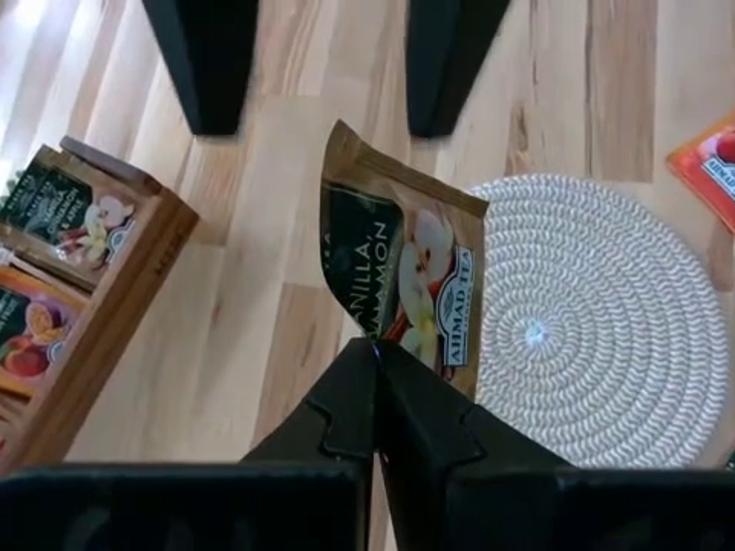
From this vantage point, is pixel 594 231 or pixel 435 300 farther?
pixel 594 231

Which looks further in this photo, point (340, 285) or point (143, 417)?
point (143, 417)

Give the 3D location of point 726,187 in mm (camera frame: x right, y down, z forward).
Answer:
(213, -52, 307)

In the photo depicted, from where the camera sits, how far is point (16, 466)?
0.881ft

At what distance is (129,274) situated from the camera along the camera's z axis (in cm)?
30.1

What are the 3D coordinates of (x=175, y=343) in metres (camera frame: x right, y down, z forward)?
(-0.126, 0.045, 0.317)

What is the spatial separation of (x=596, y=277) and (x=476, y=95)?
0.471 feet

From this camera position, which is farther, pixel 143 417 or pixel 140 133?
pixel 140 133

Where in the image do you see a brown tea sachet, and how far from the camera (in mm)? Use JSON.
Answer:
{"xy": [401, 262], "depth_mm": 111}

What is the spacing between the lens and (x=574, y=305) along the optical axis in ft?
0.965

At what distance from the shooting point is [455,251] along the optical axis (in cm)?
13.0

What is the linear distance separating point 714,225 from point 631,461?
14.7cm

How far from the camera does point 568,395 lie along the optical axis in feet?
0.923

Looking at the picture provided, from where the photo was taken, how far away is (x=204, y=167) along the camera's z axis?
348 mm

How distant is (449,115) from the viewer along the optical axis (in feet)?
0.273

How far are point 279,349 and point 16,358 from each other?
154 mm

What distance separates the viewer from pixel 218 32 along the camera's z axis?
97 millimetres

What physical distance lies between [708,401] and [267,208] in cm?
28.2
